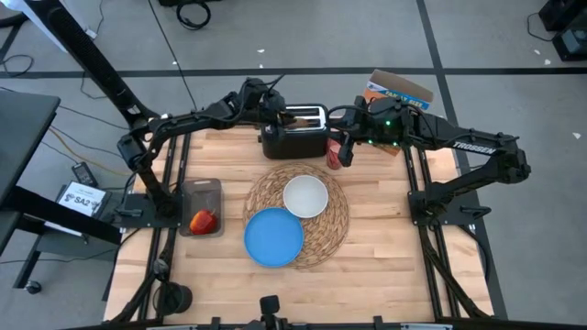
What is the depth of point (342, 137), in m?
0.719
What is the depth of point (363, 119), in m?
0.672
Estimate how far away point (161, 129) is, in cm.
69.3
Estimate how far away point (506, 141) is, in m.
0.639
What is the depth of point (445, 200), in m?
0.890
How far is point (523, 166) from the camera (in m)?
0.673
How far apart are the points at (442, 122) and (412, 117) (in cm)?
6.8
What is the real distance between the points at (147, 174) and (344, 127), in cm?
54.0
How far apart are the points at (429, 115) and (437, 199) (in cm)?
35.6
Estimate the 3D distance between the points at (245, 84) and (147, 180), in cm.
37.4
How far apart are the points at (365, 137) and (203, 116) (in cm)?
42.1
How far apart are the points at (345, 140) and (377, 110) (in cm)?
13.1
